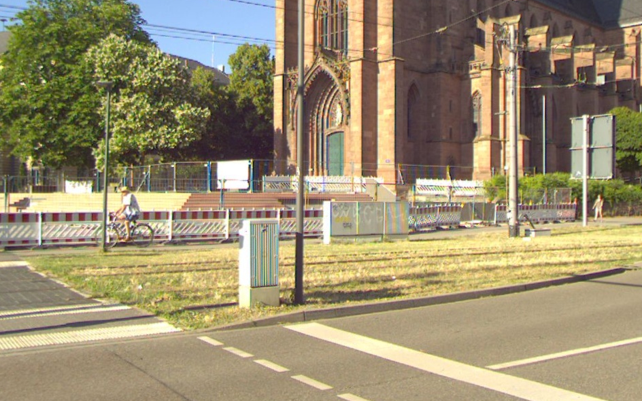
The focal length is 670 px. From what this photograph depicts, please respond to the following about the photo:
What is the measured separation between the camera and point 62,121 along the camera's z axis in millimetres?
52890

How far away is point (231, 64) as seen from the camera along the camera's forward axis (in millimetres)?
77463

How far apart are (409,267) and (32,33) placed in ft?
157

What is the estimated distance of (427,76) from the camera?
57.6 meters

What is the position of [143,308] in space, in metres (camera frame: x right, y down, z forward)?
(-2.51, 1.46, 9.36)

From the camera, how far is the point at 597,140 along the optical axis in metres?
35.3

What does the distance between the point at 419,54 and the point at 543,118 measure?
40.8ft

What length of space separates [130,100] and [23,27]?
12.5 m

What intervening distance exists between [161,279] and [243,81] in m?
64.0

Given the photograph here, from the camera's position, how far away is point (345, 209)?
73.8 ft

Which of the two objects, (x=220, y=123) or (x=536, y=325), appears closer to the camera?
(x=536, y=325)

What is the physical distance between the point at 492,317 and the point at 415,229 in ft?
65.1

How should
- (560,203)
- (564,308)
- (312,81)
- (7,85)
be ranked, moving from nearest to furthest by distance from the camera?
(564,308) < (560,203) < (7,85) < (312,81)

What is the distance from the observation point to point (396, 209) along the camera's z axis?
23.7m

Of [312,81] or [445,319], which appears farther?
[312,81]

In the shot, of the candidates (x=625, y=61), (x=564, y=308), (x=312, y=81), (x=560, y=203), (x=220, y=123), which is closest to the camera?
(x=564, y=308)

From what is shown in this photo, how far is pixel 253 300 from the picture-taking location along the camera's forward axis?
904 cm

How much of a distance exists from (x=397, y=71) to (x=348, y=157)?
7468 mm

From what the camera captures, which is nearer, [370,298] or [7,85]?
[370,298]

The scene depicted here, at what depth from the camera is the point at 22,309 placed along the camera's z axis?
30.1 ft

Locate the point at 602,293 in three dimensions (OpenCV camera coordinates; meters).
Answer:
(4.48, 1.43, 11.01)

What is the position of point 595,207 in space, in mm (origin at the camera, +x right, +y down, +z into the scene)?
(16857, 391, 42364)

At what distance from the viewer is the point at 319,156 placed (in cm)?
5844
